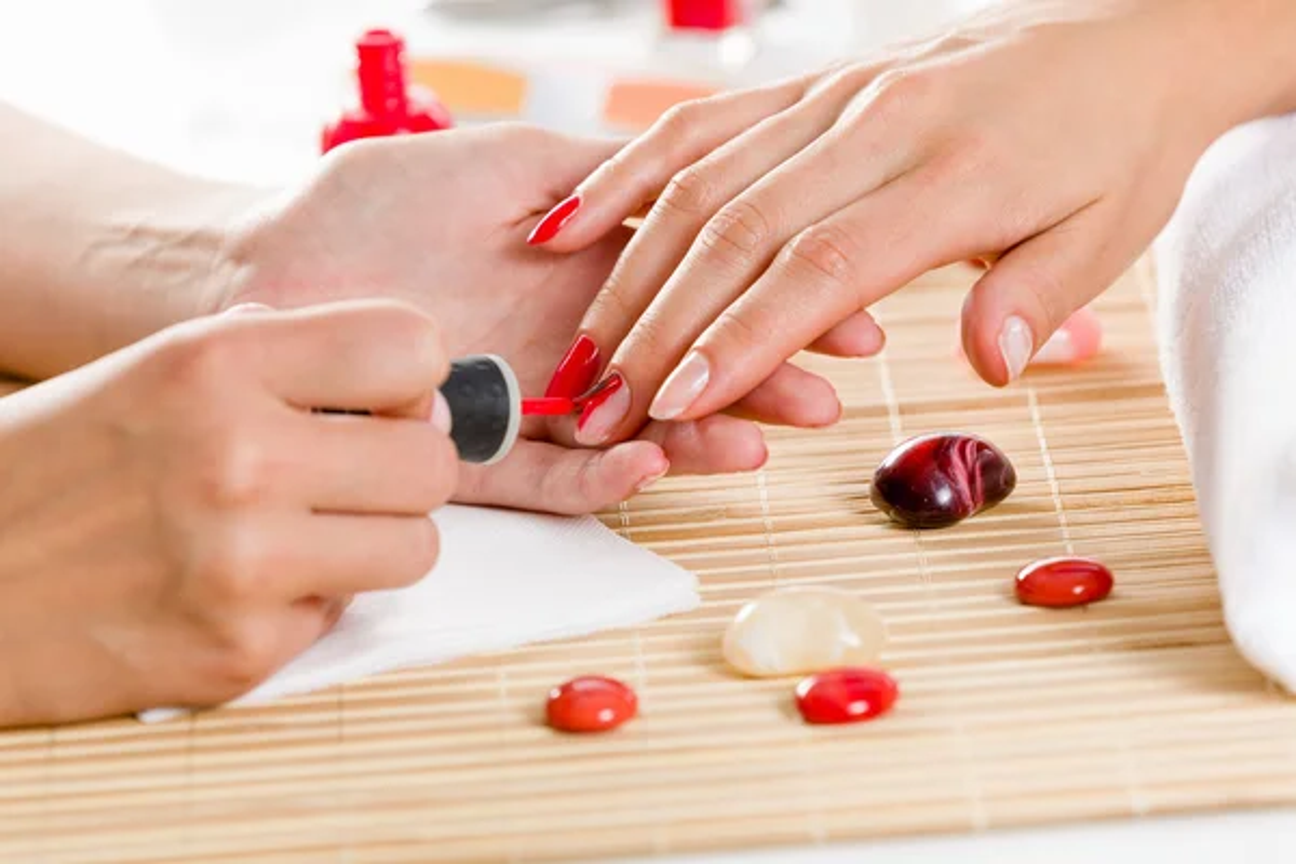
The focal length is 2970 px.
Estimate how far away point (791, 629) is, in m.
0.581
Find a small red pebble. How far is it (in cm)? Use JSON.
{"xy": [1063, 582], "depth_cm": 59.5}
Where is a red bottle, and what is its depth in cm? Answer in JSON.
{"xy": [385, 98], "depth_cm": 78.0}
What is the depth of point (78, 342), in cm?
71.7
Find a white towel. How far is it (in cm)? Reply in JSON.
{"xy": [491, 599], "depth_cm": 60.6}
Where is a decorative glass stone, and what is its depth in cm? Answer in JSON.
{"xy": [802, 633], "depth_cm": 58.1}
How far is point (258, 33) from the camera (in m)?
1.048
